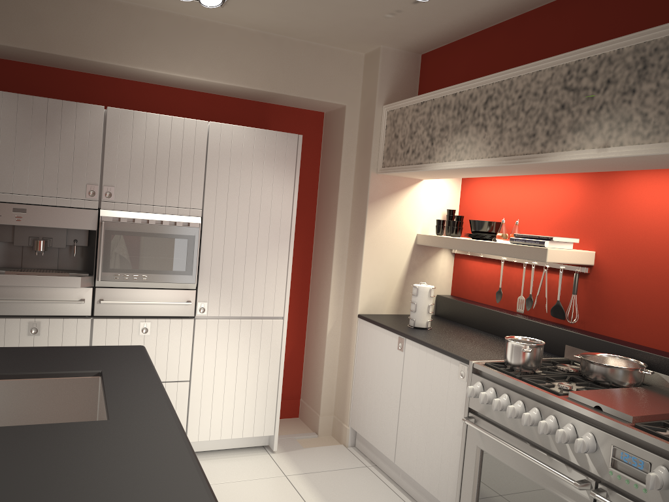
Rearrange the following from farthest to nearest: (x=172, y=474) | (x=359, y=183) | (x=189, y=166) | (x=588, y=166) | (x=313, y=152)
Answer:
(x=313, y=152) > (x=359, y=183) > (x=189, y=166) > (x=588, y=166) > (x=172, y=474)

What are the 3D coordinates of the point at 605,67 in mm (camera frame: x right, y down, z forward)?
(1174, -780, 2513)

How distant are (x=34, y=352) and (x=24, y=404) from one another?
0.34 m

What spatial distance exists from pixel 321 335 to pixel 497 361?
180 cm

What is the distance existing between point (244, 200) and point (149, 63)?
43.7 inches

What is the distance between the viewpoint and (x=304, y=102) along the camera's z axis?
4.53m

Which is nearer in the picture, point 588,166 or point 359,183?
point 588,166

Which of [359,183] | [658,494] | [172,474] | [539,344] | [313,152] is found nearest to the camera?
[172,474]

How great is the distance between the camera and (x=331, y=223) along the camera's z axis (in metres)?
4.60

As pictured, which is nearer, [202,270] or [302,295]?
[202,270]

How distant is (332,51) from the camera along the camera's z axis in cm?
439

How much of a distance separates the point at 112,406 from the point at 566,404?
184cm

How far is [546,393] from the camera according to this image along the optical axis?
8.57 ft

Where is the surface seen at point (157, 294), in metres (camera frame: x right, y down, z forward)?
(-1.14, 0.30, 3.71)

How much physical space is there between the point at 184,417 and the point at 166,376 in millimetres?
313

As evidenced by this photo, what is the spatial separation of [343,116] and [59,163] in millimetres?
2077

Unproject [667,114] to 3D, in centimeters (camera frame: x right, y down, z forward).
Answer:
(128, -51, 224)

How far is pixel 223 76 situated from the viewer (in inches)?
160

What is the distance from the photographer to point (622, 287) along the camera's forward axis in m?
3.24

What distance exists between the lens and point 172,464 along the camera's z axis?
1.53 meters

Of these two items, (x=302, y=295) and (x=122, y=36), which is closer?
(x=122, y=36)

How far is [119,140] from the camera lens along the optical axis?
3.55 meters

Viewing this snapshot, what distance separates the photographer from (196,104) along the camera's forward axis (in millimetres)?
4432
